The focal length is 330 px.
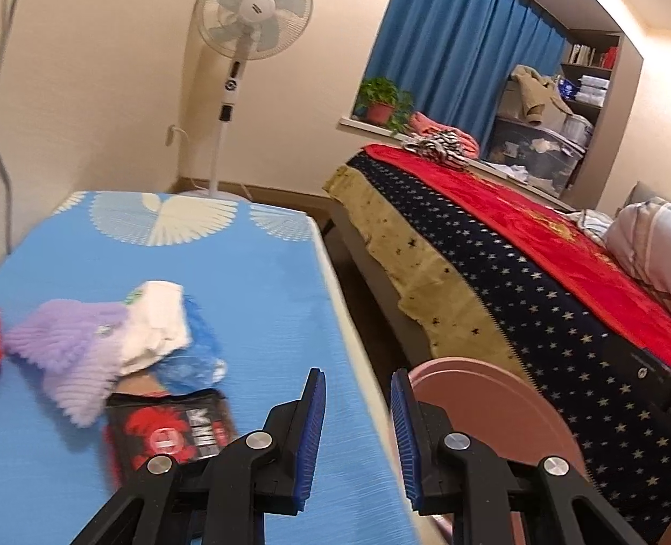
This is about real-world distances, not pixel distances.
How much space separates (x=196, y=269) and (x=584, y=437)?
519 millimetres

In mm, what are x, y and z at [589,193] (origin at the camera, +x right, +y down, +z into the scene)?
(2016, -686, 2042)

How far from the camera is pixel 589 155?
6.200 ft

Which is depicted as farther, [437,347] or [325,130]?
[325,130]

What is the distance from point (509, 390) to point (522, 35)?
9.567 ft

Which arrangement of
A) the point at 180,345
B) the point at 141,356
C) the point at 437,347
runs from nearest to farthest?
the point at 141,356 < the point at 180,345 < the point at 437,347

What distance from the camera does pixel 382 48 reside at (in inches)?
74.75

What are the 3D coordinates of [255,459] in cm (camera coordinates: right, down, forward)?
(-2.0, 4.4, 6.9)

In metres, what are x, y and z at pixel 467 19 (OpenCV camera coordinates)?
(0.926, -1.930, 1.805)

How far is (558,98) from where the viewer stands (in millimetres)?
1924

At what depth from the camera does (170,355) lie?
0.728 feet

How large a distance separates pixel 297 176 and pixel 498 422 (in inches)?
59.03

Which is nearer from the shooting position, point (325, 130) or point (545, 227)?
point (545, 227)

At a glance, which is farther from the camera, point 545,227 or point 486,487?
point 545,227

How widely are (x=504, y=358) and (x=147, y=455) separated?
444 millimetres

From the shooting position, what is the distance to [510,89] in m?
2.026

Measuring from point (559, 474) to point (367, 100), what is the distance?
6.385ft

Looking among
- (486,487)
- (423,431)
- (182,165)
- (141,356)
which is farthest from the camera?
(182,165)

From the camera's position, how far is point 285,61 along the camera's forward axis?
1.305 metres

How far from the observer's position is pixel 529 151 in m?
1.989

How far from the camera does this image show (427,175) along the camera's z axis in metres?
0.774

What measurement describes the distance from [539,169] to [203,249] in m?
2.332

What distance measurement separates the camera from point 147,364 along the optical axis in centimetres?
20.2
